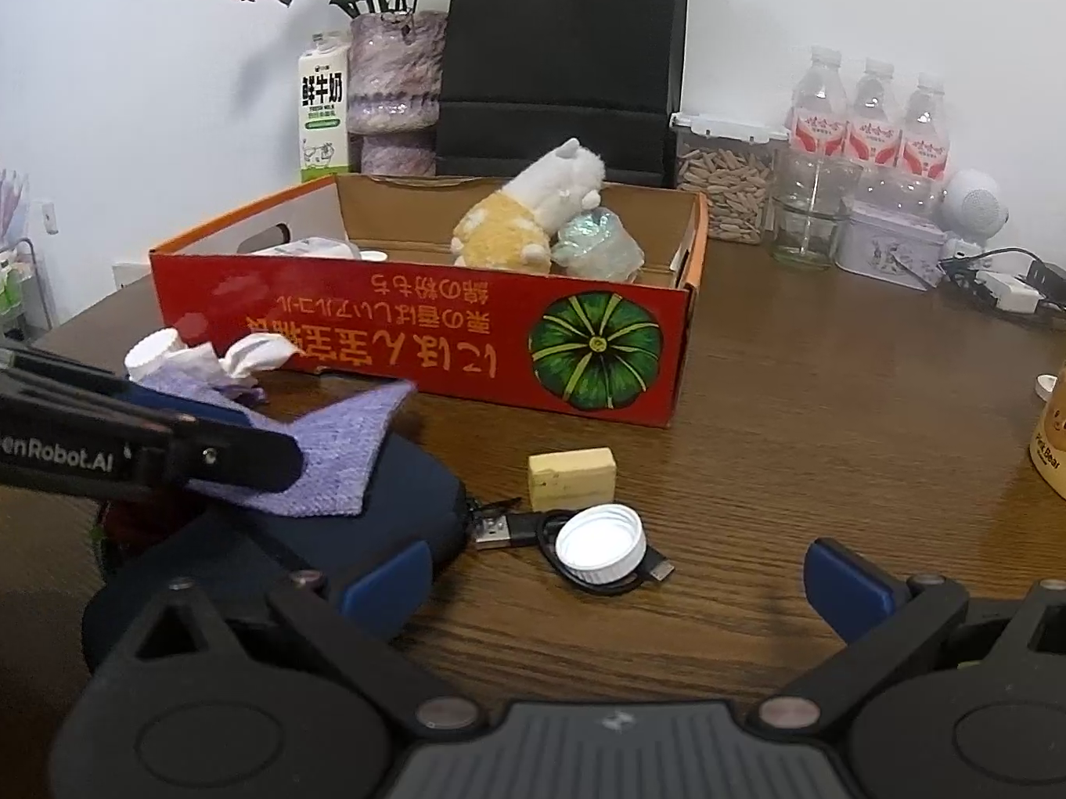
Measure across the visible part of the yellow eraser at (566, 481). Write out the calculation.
Real size: about 3.3 cm
Edge pixels: (527, 485), (616, 476)
Size in the image = sqrt((616 - 527)^2 + (485 - 476)^2) = 89 px
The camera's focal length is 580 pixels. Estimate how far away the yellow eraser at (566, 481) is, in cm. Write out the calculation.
Depth = focal length * real size / size in the image = 580 * 3.3 / 89 = 21.5 cm
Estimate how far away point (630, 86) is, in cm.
51.2
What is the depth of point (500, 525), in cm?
20.4
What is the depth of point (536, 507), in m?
0.215
